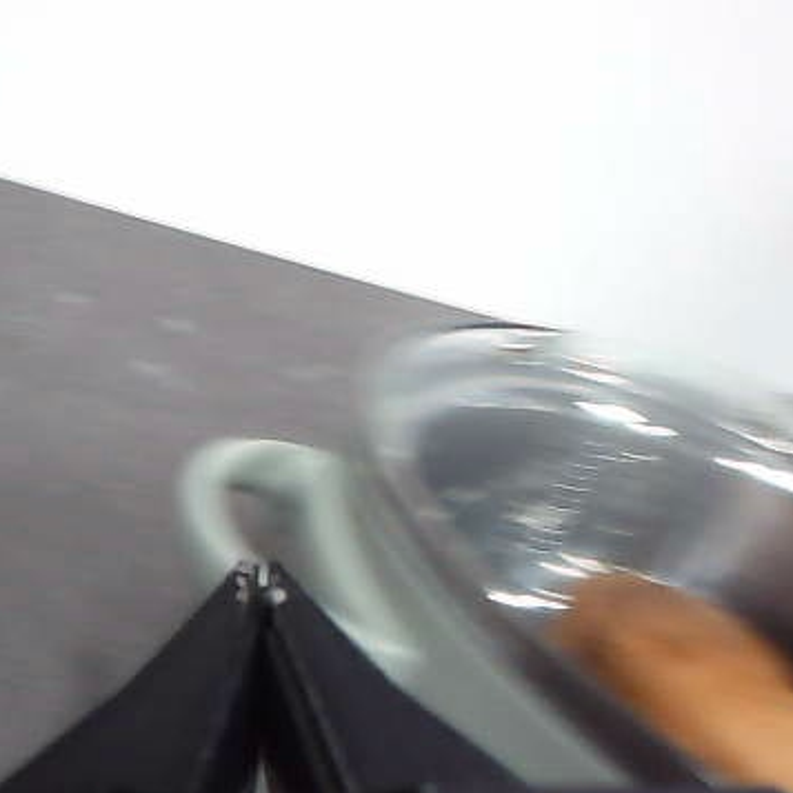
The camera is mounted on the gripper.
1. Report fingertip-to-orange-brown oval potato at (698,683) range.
20.2cm
